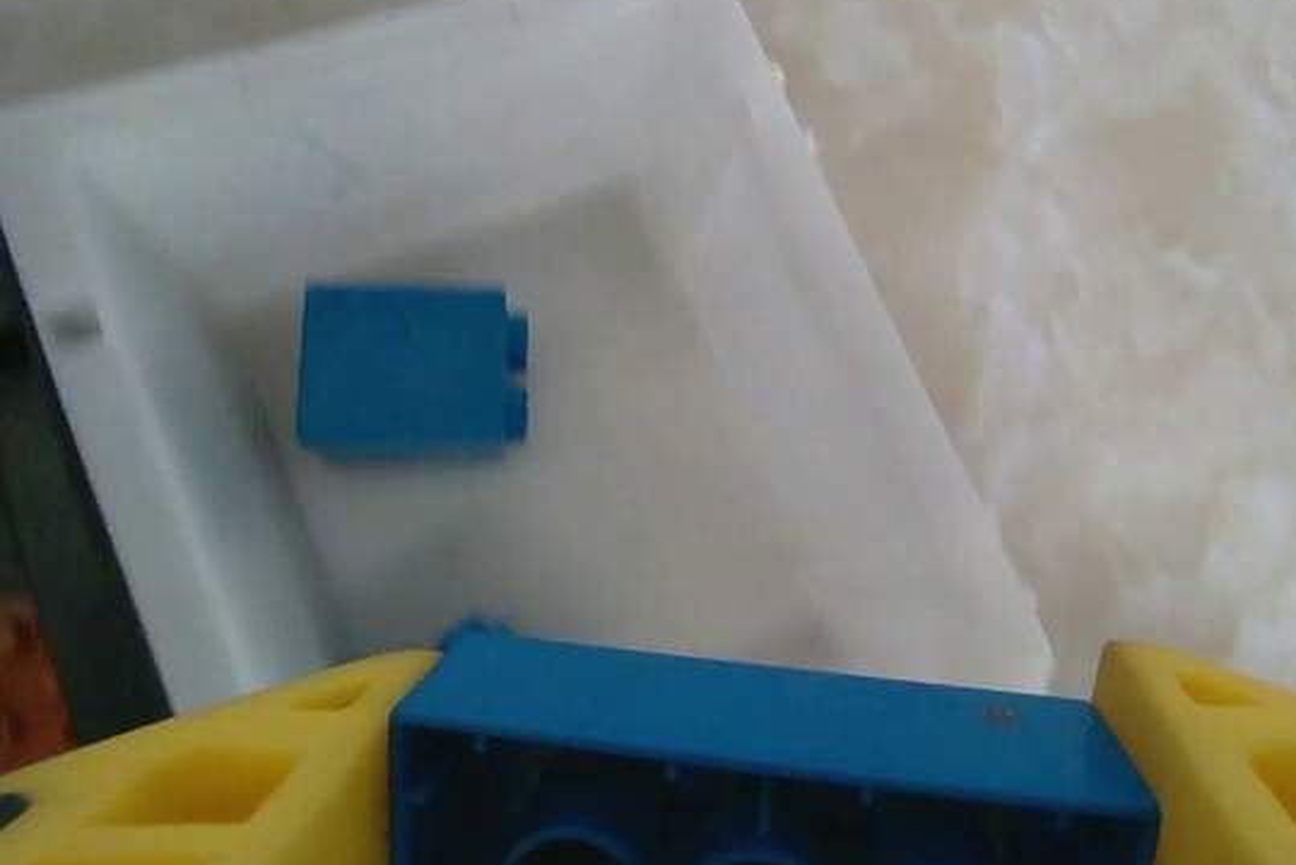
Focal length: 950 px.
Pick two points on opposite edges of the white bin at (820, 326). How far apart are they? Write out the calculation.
Physical span ≈ 12.1 cm
Opposite edges: (99, 502), (885, 310)
Span in the image = √((885 − 99)² + (502 − 310)²) = 809 px
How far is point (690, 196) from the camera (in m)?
0.20
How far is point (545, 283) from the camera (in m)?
0.23
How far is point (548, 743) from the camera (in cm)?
7.2
